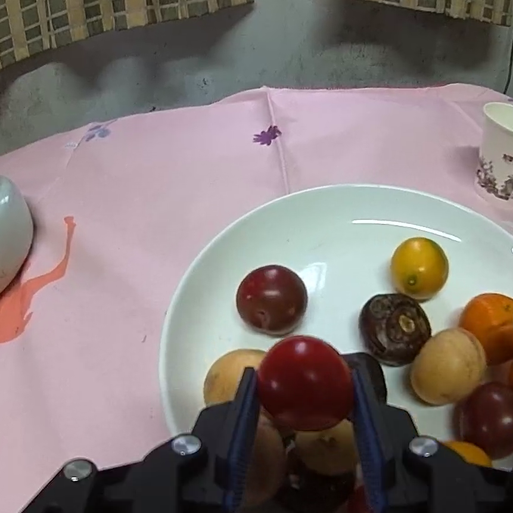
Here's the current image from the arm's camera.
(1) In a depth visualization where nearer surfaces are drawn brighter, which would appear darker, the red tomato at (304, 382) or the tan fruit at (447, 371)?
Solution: The tan fruit.
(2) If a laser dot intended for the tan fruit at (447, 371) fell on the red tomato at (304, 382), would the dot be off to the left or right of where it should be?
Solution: Left.
